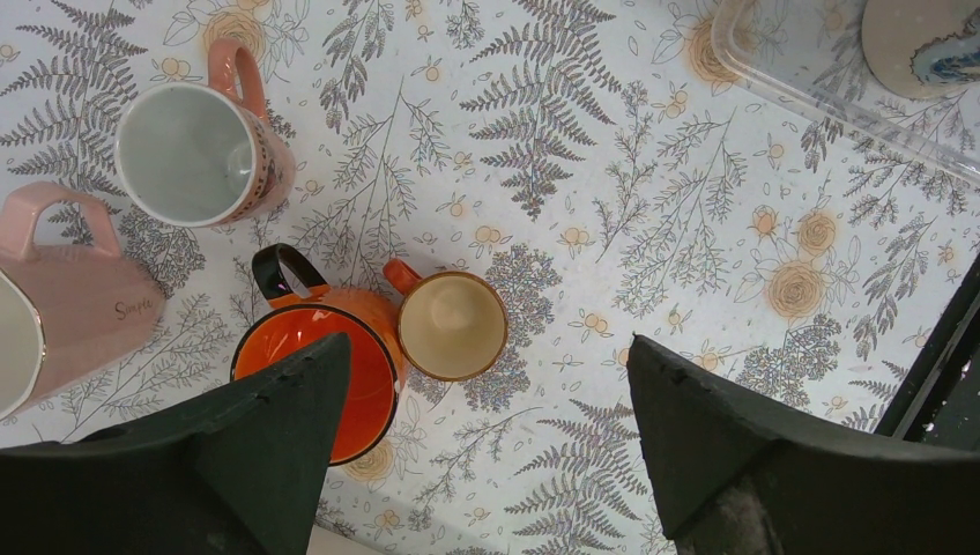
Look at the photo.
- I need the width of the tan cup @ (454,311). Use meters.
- approximately 0.063 m
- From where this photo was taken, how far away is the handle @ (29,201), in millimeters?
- approximately 228 mm
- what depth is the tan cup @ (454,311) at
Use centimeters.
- approximately 28.9 cm
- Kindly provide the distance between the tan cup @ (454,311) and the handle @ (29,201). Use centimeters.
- approximately 20.9 cm
